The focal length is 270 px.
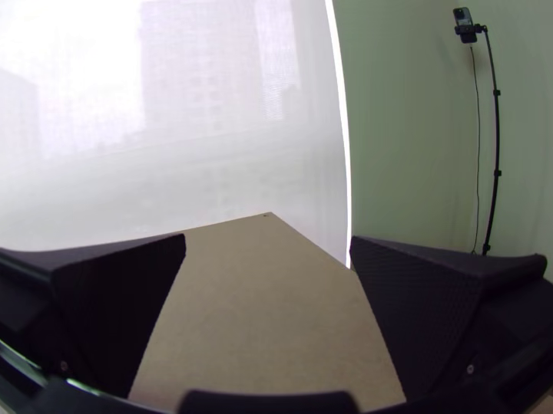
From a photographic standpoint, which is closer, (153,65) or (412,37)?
(153,65)

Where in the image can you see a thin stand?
[498, 152]

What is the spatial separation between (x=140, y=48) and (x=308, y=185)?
1.775ft

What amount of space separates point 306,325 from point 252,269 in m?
0.143

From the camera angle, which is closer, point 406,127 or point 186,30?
point 186,30

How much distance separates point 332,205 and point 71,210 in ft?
2.240

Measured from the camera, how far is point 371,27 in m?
0.659

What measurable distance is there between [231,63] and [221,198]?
32.2cm

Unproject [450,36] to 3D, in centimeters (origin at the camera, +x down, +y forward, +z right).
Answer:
(-76.8, 84.3, 84.0)

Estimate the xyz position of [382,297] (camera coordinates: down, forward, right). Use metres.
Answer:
(0.032, 0.083, 0.037)

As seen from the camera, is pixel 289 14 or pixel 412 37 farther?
pixel 412 37

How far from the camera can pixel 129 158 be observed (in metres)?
0.503

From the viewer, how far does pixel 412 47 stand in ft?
2.466

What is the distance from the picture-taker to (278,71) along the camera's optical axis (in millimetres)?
586

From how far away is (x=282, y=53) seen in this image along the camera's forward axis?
57.6 cm

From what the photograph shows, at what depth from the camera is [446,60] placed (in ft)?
2.801

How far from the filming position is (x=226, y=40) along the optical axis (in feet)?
1.687

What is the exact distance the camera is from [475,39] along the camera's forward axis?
0.642m
